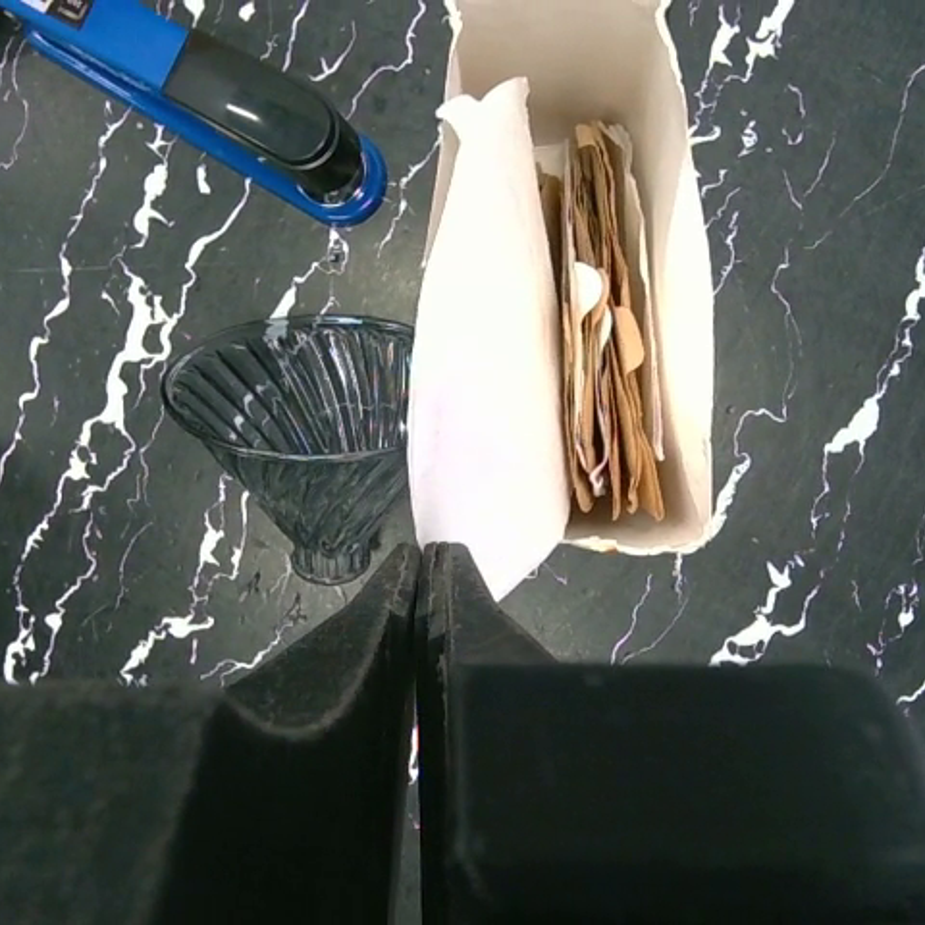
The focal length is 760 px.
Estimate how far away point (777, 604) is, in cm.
32.1
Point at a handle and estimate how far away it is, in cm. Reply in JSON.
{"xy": [263, 106], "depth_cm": 24.8}
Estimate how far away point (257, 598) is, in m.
0.328
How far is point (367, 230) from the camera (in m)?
0.308
